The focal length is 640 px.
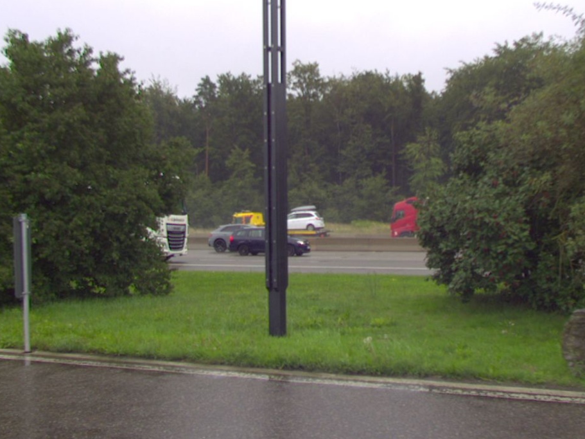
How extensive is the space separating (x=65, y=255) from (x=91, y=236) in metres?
0.67

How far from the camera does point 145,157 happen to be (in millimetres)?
14612

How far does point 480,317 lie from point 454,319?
0.39 m

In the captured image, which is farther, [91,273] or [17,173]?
[91,273]

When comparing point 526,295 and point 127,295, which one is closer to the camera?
point 526,295

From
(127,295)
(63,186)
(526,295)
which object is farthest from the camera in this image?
(127,295)

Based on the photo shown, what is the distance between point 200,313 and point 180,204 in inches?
168

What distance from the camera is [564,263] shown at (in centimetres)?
839

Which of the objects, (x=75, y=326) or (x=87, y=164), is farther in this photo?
(x=87, y=164)

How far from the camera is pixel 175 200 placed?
47.1 ft

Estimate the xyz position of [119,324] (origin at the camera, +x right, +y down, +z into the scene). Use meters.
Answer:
(-2.66, 1.56, 9.90)

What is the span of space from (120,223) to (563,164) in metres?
8.27

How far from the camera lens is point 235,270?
23.1m

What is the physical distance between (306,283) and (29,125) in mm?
9502

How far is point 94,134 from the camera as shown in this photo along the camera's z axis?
12.3 metres

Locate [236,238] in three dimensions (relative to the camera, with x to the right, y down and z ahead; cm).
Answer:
(-301, 103, 3485)

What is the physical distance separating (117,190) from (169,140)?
115 inches

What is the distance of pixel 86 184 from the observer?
1238 cm

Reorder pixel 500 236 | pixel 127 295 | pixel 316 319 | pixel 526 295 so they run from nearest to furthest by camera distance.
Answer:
pixel 500 236
pixel 316 319
pixel 526 295
pixel 127 295

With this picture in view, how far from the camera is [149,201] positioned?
1354 centimetres

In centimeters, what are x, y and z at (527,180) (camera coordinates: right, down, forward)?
(360, -58, 971)

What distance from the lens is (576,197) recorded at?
905 centimetres

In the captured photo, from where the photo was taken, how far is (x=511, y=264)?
8.54m
